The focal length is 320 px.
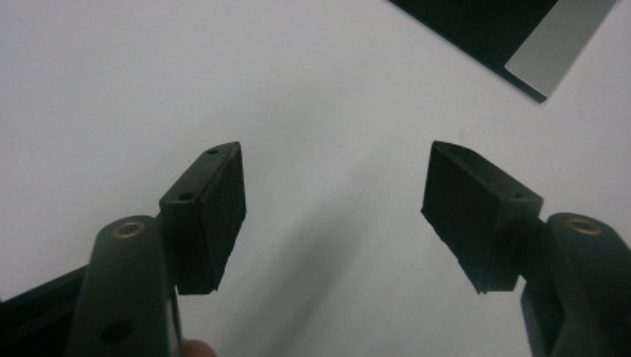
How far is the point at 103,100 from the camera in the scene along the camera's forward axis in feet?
0.513

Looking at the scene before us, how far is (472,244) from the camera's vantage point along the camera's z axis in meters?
0.082

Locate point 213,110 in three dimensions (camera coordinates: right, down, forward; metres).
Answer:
(-0.050, -0.033, 0.160)

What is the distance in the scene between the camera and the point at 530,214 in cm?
7.2

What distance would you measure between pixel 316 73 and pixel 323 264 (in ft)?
0.332

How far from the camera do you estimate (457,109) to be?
6.91 inches

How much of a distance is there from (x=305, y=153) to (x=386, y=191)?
4.2 cm

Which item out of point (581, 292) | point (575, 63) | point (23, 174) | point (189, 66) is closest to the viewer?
point (581, 292)

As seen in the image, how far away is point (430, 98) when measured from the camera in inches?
6.95

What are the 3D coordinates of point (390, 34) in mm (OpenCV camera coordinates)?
(46, -85, 191)

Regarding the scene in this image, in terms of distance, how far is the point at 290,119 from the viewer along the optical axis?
0.534ft

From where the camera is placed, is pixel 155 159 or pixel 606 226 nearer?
pixel 606 226

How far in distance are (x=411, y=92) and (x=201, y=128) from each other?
0.112m

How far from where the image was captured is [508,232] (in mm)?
74

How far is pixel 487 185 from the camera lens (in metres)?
0.078

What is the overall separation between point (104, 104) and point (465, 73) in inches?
7.62

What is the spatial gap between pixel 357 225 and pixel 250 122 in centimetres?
7.2

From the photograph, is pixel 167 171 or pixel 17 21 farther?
pixel 17 21

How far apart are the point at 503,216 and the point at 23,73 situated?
8.40 inches

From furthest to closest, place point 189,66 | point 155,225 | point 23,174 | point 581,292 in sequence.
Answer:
point 189,66, point 23,174, point 155,225, point 581,292

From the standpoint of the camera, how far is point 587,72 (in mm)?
195

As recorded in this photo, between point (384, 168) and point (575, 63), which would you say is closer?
point (384, 168)

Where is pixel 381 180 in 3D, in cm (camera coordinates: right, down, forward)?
(3.2, 0.1, 15.4)
